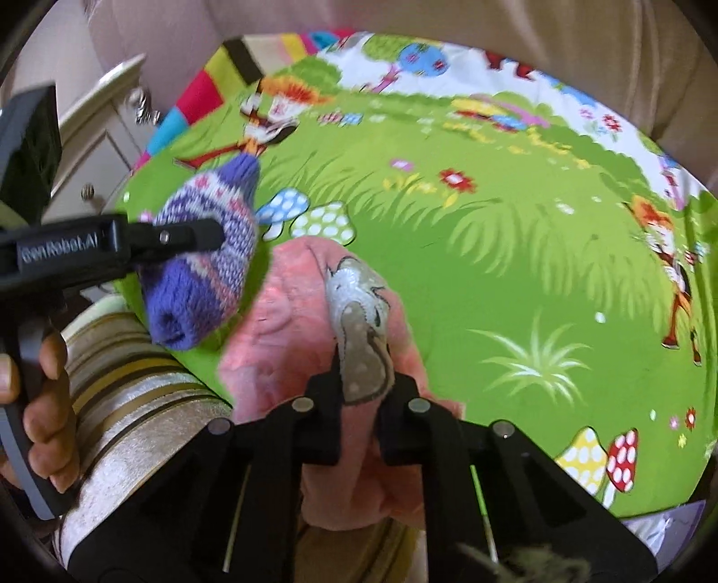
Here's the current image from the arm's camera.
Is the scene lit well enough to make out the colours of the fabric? Yes, the scene is bright enough for the fabric's colours to show clearly.
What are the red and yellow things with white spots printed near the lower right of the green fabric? Cartoon mushrooms
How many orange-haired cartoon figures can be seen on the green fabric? Two
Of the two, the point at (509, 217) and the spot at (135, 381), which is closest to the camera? The spot at (135, 381)
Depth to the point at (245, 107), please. About 31.6 centimeters
